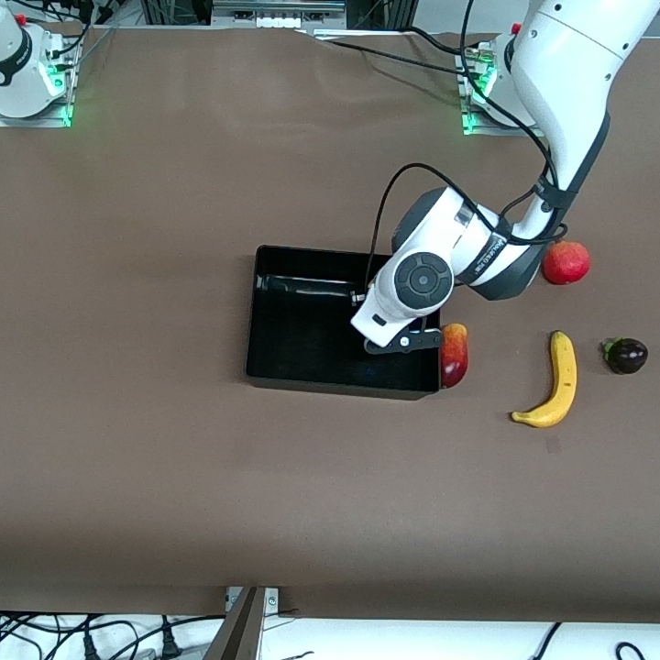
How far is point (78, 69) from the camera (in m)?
1.30
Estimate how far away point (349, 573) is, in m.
0.98
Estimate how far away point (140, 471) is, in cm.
103.0
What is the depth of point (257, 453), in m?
1.04
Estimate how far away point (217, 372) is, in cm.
108.7
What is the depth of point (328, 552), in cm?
98.9
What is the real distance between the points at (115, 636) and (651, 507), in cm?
91.6
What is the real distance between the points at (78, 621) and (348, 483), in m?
0.49
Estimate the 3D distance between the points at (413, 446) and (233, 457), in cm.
31.6
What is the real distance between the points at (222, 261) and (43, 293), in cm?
34.5
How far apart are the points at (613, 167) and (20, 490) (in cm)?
130.0
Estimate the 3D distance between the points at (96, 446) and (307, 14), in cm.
184.0
